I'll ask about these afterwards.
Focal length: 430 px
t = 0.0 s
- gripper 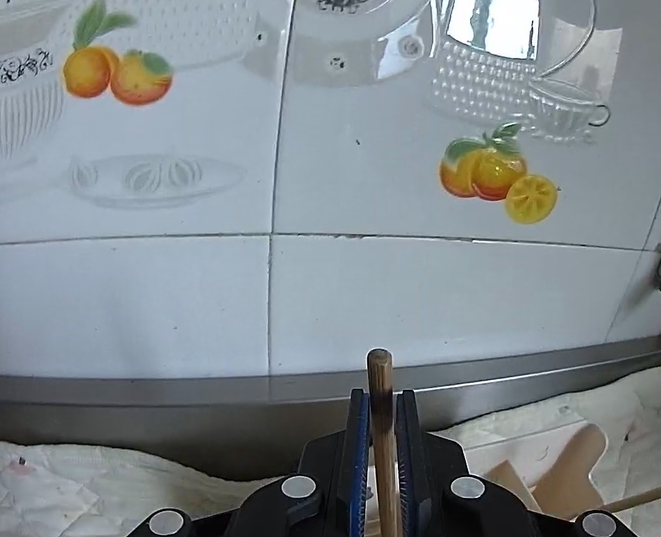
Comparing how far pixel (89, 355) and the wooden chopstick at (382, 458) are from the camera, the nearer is the wooden chopstick at (382, 458).
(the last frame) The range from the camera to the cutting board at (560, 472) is 24.1 cm.
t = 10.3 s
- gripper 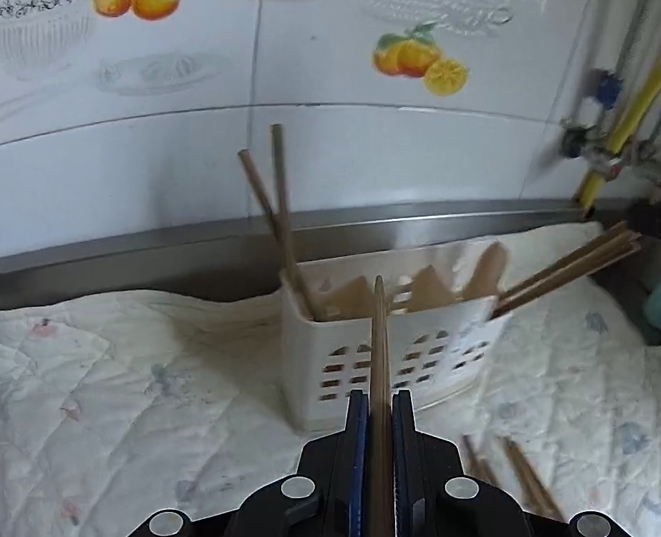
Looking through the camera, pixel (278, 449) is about 33.5 cm away.
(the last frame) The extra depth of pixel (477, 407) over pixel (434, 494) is 31.1 cm.
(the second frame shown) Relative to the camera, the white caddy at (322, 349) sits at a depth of 28.0 cm.
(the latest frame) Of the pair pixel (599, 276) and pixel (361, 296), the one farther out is pixel (599, 276).
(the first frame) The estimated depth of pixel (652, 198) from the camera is 29.5 cm.
